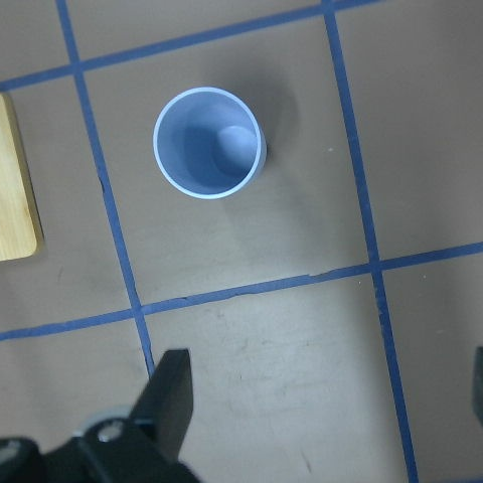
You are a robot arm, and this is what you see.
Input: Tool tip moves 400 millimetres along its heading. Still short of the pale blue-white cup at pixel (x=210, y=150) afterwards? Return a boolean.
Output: false
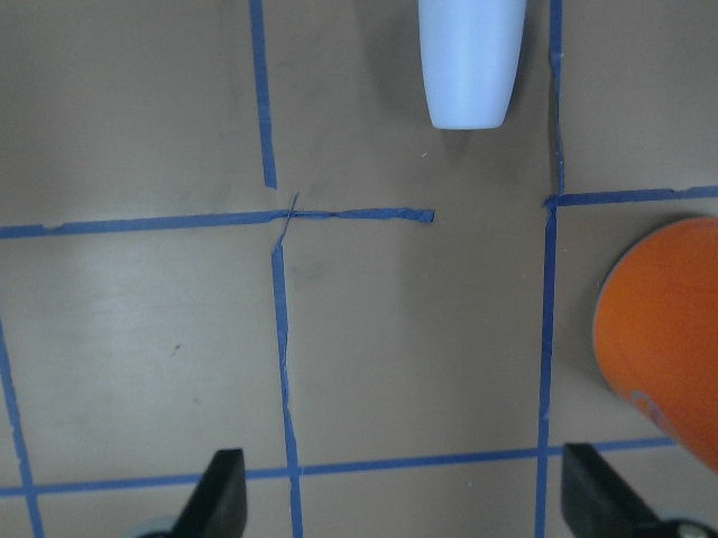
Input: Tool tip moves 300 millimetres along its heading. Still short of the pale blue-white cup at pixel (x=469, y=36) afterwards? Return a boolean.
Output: false
